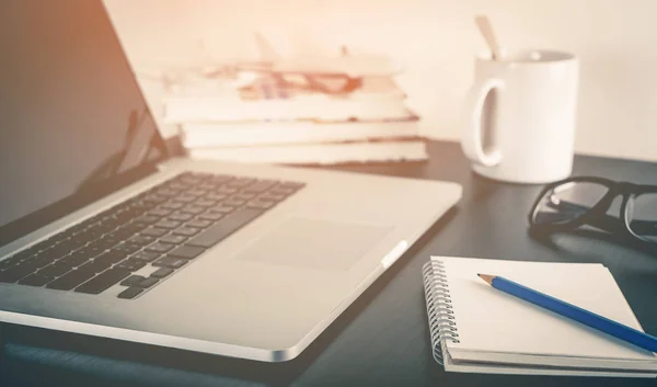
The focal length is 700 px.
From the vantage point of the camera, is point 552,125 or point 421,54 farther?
point 421,54

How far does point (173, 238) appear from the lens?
0.66 metres

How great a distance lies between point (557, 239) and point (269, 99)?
410 millimetres

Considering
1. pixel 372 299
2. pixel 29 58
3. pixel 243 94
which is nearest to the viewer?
pixel 372 299

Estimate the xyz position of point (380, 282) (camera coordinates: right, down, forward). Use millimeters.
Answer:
(45, 76, 603)

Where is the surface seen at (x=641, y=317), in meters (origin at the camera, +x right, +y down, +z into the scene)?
(0.23, 0.09, 0.52)

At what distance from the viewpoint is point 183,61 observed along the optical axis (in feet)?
3.84

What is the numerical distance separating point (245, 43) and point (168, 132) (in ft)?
0.63

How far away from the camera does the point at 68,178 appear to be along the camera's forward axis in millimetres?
783

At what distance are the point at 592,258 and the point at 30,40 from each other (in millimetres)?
619

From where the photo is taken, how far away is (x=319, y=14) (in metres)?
1.07

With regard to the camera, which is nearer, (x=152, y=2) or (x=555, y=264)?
(x=555, y=264)

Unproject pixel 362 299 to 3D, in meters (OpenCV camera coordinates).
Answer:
(0.03, 0.09, 0.57)

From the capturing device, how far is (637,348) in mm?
455

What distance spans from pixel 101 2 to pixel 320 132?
0.32m

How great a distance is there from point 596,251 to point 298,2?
624 millimetres

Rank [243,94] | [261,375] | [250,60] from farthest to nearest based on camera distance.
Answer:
[250,60], [243,94], [261,375]

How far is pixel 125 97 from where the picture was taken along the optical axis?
893 mm

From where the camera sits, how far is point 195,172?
0.88m

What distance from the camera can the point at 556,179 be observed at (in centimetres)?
84

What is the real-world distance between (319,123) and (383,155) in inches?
3.8

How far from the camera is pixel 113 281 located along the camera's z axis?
0.56m

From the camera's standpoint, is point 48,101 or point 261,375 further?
point 48,101
